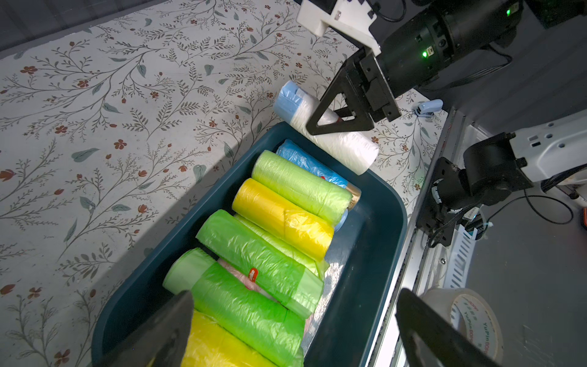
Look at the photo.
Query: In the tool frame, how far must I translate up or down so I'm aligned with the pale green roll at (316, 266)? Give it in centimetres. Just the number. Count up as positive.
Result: -11.7
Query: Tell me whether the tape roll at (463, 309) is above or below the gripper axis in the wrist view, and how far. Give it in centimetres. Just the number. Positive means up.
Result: -23.6
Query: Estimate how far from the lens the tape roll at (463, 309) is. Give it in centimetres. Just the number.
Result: 33.5
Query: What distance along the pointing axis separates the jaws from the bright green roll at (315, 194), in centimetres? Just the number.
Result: 16.9
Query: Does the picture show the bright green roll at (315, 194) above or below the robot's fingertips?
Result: Above.
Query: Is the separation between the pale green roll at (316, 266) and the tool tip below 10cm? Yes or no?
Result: No.
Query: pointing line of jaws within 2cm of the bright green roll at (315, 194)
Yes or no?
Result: No.
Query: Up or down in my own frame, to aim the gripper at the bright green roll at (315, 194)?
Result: down
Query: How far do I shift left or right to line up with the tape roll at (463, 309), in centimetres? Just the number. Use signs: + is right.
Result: +28.0
